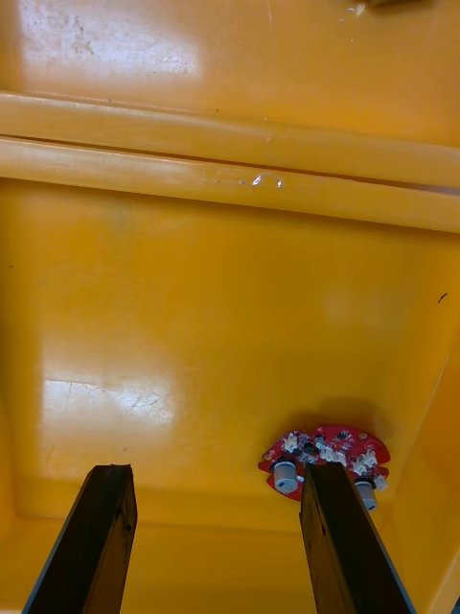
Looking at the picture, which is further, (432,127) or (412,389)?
(412,389)

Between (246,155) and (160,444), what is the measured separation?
0.218 metres

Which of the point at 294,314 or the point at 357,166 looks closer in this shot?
the point at 357,166

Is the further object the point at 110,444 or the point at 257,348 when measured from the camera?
the point at 110,444

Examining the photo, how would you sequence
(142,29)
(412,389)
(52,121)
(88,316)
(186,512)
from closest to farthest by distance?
1. (52,121)
2. (142,29)
3. (88,316)
4. (412,389)
5. (186,512)

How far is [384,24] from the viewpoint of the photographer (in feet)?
0.607

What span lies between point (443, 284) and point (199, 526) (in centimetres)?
26.3

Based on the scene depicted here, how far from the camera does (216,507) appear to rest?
30.3 cm

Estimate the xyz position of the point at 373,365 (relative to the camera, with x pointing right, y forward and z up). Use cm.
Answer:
(10.4, 25.7, -4.6)

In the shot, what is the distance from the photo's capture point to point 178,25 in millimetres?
184

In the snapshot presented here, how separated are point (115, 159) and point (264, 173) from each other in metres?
0.059

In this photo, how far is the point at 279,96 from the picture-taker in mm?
196

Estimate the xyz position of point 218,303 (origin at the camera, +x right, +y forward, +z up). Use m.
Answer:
(-0.001, 0.238, -0.004)

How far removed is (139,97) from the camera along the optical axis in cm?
19.6

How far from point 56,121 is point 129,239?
87mm

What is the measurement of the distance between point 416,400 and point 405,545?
118mm

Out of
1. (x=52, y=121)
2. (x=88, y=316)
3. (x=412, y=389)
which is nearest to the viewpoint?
(x=52, y=121)

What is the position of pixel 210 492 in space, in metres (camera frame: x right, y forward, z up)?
(-0.008, 0.296, -0.154)

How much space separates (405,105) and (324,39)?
55 mm

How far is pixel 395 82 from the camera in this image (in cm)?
19.4

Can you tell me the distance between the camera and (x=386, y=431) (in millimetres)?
277

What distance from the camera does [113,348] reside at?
0.248 m

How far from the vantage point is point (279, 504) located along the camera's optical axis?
302mm
